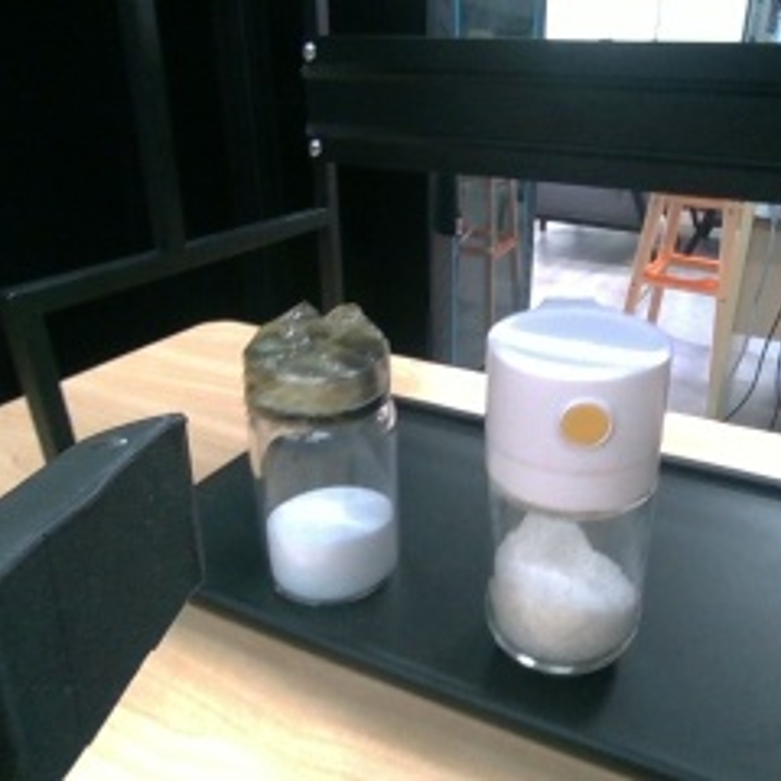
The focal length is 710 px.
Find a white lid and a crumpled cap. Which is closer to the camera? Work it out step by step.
White lid: at (574, 489), depth ≈ 21.9 cm
Crumpled cap: at (320, 372), depth ≈ 25.5 cm
Comparison: 21.9 < 25.5
Closer to the camera: white lid
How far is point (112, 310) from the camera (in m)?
1.105
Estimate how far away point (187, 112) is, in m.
1.304
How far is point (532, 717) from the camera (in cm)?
24.4
